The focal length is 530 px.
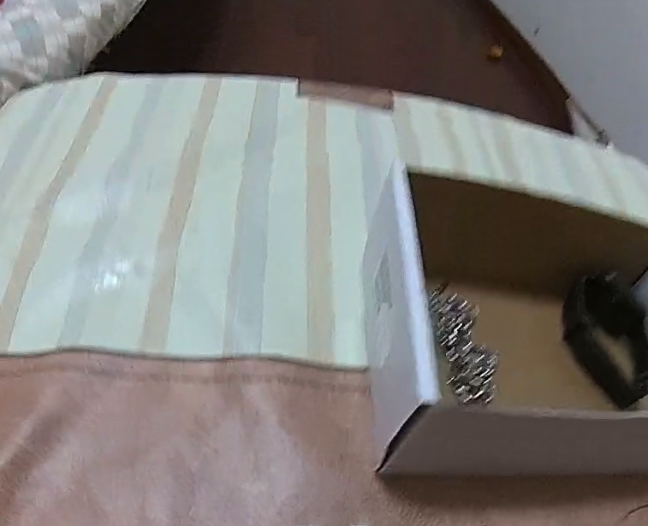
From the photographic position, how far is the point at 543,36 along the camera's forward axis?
5.100 feet

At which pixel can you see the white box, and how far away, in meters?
[563, 440], 0.181 meters

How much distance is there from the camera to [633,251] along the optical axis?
26.6 cm

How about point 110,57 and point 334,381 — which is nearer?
point 334,381

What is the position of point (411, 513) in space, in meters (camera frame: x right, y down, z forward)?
(0.037, 0.102, 0.198)

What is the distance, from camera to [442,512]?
19.9 centimetres

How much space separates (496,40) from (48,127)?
182.1 cm

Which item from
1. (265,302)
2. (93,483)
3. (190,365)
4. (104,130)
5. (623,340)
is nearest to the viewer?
(93,483)

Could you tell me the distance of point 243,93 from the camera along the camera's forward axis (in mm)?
385

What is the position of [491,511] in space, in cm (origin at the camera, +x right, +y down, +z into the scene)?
(7.5, 10.5, 20.3)

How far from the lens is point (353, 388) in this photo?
23.3 cm

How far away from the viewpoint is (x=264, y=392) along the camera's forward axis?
0.738 feet

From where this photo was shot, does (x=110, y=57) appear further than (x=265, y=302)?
Yes

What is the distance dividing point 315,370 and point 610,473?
0.16 m

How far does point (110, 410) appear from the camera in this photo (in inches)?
8.19

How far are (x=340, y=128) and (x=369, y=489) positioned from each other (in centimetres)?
25.3

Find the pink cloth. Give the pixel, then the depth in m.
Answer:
(84, 508), 0.178 m

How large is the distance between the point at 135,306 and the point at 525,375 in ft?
0.65

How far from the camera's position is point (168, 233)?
0.28 meters
